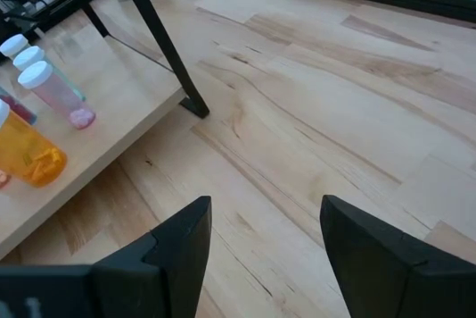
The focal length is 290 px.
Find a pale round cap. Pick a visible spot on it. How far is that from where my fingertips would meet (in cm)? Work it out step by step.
Where the fingertips would meet: at (266, 208), depth ~ 10.9 cm
Pale round cap: at (36, 75), depth ~ 23.6 cm
Ahead = object depth - fingertip depth = 23.6 - 10.9 = 12.7 cm
Right of the fingertips ~ -17.6 cm
Down from the fingertips ~ -8.6 cm
Distance = sqrt(ahead**2 + right**2 + down**2) = sqrt(12.7**2 + (-17.6)**2 + (-8.6)**2) = 23.3 cm
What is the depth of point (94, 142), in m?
0.263
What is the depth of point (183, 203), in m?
0.246
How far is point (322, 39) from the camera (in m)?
0.311
